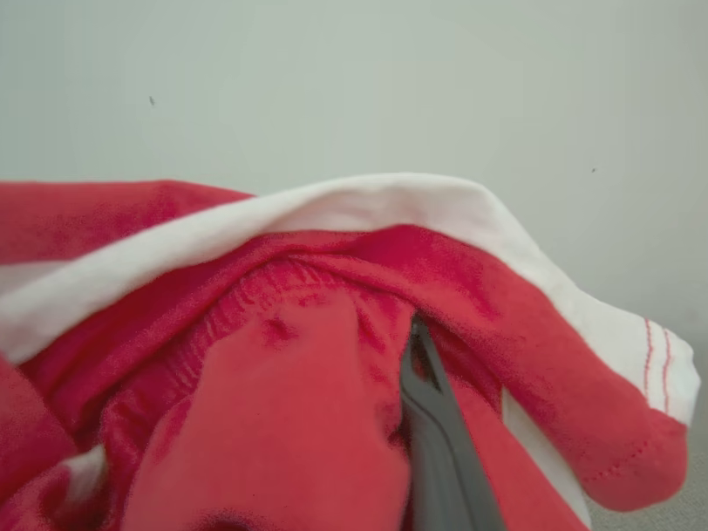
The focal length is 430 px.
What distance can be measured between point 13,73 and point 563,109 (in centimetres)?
57.3

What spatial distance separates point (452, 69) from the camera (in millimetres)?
474

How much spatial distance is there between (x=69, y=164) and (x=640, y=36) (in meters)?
0.650

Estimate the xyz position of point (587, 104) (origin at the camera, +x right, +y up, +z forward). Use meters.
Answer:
(0.289, 0.201, 0.512)

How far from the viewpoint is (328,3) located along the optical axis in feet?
1.425

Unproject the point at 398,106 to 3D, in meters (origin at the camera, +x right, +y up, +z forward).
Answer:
(0.050, 0.176, 0.483)

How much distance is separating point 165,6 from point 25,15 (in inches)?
4.65

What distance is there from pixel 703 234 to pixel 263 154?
65.7 centimetres

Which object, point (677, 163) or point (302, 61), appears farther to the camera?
point (677, 163)

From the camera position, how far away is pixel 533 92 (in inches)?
19.55

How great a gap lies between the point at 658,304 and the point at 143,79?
2.583 ft

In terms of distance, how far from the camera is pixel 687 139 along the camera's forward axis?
55.1 centimetres

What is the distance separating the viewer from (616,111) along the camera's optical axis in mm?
521

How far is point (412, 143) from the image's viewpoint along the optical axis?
50.0 cm

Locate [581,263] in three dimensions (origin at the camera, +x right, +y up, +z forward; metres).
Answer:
(0.337, 0.004, 0.603)

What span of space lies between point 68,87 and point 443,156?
1.259 feet

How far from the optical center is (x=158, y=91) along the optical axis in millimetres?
443

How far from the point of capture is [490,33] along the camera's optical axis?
0.466 metres

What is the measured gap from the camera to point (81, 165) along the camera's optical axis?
1.503 feet

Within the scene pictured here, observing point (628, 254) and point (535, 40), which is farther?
point (628, 254)
